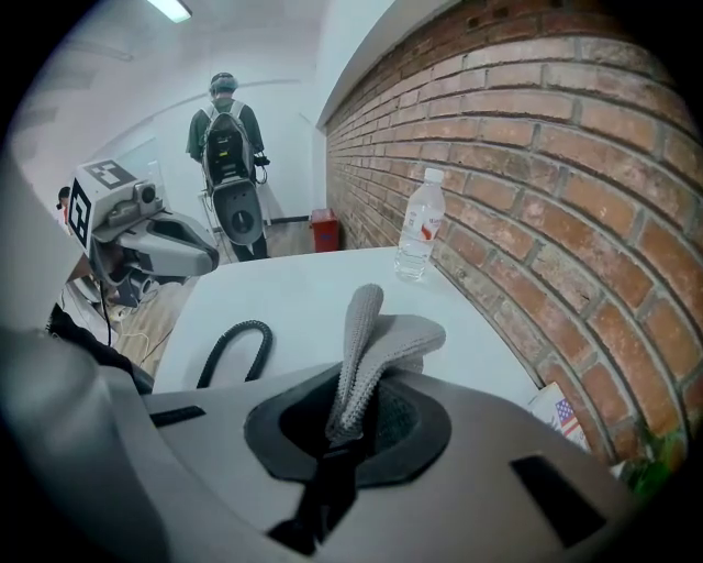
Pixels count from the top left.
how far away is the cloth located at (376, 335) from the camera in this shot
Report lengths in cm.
~10.6 cm
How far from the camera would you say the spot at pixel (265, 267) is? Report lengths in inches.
~14.8 in
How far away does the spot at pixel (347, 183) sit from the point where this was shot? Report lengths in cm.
~114.8 cm
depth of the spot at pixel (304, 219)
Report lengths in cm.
~267.0 cm
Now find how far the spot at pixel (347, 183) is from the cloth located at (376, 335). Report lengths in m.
~1.300 m
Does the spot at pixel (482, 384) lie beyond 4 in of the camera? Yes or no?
Yes
